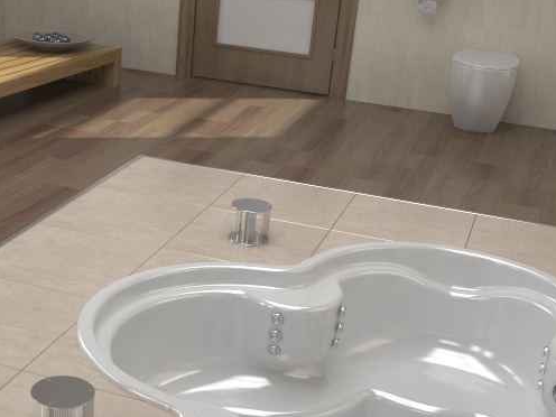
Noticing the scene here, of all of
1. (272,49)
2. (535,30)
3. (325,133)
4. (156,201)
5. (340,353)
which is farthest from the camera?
(272,49)

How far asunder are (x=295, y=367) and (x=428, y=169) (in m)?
1.62

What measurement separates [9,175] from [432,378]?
1.90 meters

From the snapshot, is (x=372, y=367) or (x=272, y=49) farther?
(x=272, y=49)

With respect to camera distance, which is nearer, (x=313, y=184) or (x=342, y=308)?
(x=342, y=308)

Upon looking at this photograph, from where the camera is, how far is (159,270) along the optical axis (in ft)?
10.7

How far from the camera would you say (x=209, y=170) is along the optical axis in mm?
4420

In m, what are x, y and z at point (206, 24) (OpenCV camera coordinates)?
(-0.43, -1.11, 6.07)

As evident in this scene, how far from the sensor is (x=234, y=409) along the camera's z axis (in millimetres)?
3284

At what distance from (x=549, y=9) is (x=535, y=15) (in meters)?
0.08

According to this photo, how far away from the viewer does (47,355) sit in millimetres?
2681

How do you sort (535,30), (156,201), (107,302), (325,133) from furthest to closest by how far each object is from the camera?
(535,30), (325,133), (156,201), (107,302)

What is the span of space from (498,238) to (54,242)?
5.59 ft

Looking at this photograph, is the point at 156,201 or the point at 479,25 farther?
the point at 479,25

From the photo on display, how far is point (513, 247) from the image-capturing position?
387 centimetres

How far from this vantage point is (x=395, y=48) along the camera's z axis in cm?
581

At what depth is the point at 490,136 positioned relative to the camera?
17.9ft

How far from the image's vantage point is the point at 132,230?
3646mm

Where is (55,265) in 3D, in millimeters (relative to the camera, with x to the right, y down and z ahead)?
(-744, 188, 3274)

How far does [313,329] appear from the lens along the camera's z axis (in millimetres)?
3306

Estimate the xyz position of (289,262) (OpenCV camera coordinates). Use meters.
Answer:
(0.04, 0.19, 3.50)

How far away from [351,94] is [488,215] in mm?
1945

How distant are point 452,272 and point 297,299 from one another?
0.71 meters
